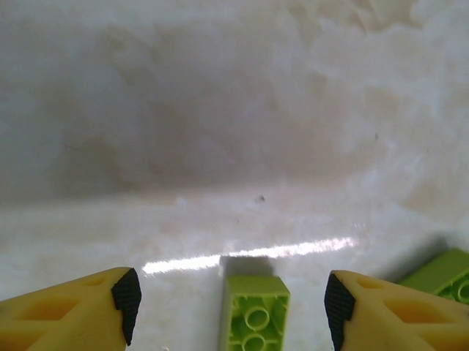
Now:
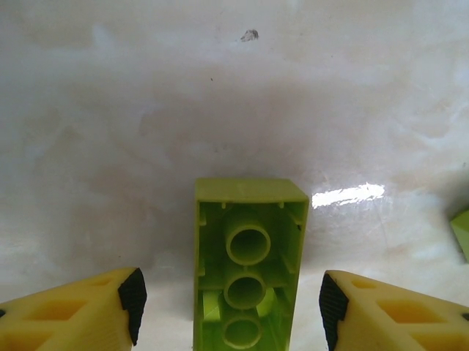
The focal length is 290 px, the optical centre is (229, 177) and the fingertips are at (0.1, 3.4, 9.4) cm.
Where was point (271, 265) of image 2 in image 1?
[268, 328]
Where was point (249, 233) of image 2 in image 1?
[257, 312]
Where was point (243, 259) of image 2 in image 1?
[253, 326]
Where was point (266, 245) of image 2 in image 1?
[266, 318]
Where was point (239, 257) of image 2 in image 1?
[252, 324]
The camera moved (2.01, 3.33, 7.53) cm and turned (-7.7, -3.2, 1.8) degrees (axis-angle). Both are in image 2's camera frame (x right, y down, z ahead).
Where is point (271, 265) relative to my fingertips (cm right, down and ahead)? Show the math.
Match in image 1: (268, 328)
Lens distortion: small, but the shift is too small to rely on once the turn is undone
Depth by eye ≈ 9.9 cm
Right of the camera = (x - centre x) · depth / focal length = (271 - 229) · 9.9 / 290 = 1.4 cm
Down from the camera = (y - centre y) · depth / focal length = (265 - 177) · 9.9 / 290 = 3.0 cm
From the fingertips = (right, down, depth) - fingertips = (1.4, 3.0, 9.9) - (0.1, 3.4, 9.4) = (1.3, -0.4, 0.5) cm
Would the fingertips close on that exact spot? maybe
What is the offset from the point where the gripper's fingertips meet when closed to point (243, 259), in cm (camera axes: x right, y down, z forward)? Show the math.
Match in image 1: (253, 326)
Lens distortion: small
Without the rotation = (253, 326) rotated by (7.7, 3.2, -1.8) degrees = (271, 279)
Shift in x = 271 - 243 = 28 px
Pixels from centre = 271 - 229 = 42 px
Depth = (focal length · move right - pixels from centre · move ahead) / shift = (290 · 2.01 - 42 · 7.53) / 28 = (582.9 - 316.26) / 28 = 266.64 / 28 = 9.5 cm
Right of the camera = (x - centre x) · depth / focal length = (243 - 229) · 9.5 / 290 = 0.5 cm
Down from the camera = (y - centre y) · depth / focal length = (259 - 177) · 9.5 / 290 = 2.7 cm
From the fingertips = (right, down, depth) - fingertips = (0.5, 2.7, 9.5) - (0.1, 3.4, 9.4) = (0.4, -0.7, 0.1) cm
Would the fingertips close on that exact spot? yes
